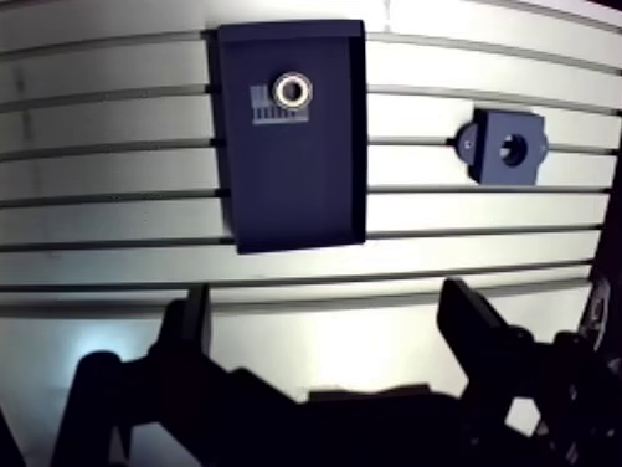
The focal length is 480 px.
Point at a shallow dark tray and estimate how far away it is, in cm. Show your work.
Position in the image: (297, 199)
Edge pixels: (215, 140), (366, 132)
Size in pixels = √((366 − 215)² + (140 − 132)²) = 151 px
Actual size ≈ 14.0 cm
Depth = focal length × actual size / size in pixels = 480 × 14.0 / 151 = 44.5 cm
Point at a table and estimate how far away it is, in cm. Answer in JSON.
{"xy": [67, 162], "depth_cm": 43.5}
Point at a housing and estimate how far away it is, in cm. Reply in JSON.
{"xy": [503, 147], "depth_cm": 44.5}
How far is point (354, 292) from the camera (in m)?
0.51
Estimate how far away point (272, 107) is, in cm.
41.7
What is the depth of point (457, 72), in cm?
41.2
